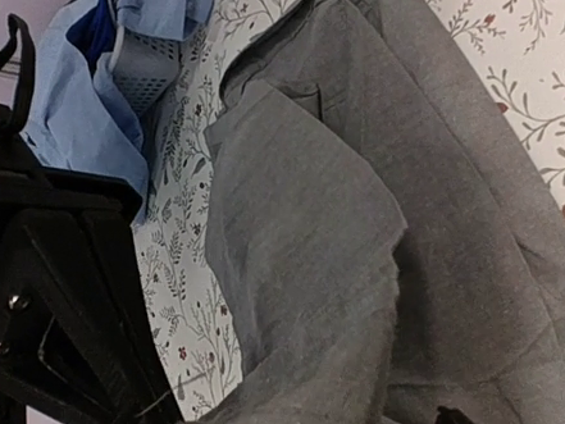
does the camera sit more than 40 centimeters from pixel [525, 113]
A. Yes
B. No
B
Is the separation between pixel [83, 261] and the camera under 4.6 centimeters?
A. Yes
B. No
B
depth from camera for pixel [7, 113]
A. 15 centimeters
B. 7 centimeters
A
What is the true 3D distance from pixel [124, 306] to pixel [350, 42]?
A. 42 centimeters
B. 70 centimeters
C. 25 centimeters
C
